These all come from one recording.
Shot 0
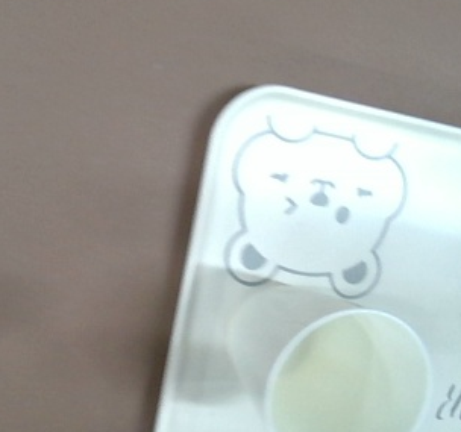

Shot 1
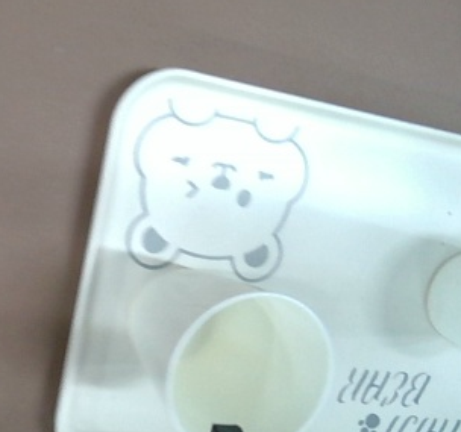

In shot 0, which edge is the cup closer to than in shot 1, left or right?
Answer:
right
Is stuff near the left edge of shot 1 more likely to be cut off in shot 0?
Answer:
no
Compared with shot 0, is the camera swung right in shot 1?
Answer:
yes
